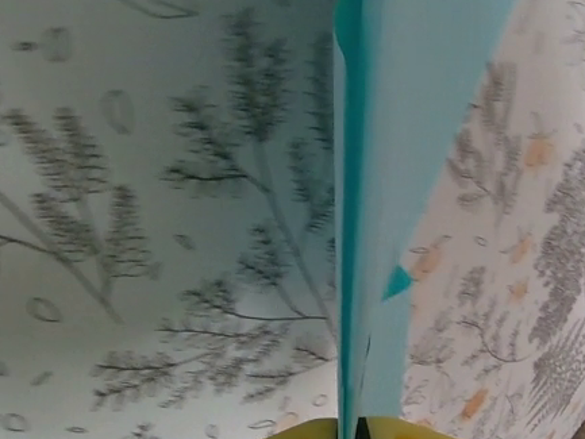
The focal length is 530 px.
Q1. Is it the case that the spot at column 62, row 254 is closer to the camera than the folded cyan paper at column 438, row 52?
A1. Yes.

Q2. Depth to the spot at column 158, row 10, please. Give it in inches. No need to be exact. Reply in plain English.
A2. The depth of the spot at column 158, row 10 is 3 in.

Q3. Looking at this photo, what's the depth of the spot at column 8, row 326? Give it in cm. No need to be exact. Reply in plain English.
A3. Along the camera's viewing axis, the spot at column 8, row 326 is 9 cm out.

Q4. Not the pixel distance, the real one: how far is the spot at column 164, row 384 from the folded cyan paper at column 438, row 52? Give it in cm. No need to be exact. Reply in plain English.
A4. The Euclidean distance from the spot at column 164, row 384 to the folded cyan paper at column 438, row 52 measures 10 cm.

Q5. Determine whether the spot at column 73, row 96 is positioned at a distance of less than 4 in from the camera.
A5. Yes.

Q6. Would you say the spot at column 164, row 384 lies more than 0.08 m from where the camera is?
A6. Yes.

